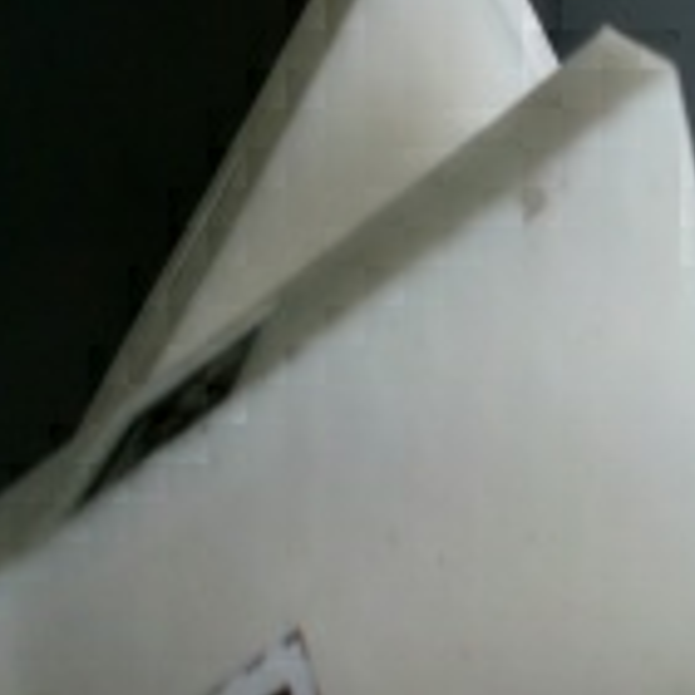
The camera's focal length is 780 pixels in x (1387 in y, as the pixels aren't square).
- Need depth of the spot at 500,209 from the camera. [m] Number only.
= 0.073
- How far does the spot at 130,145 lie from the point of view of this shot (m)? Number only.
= 0.246
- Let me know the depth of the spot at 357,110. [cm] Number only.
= 11.5
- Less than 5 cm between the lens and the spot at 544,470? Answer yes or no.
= No.
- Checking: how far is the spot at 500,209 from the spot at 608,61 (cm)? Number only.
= 1.9
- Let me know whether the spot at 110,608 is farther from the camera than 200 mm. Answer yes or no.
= No.
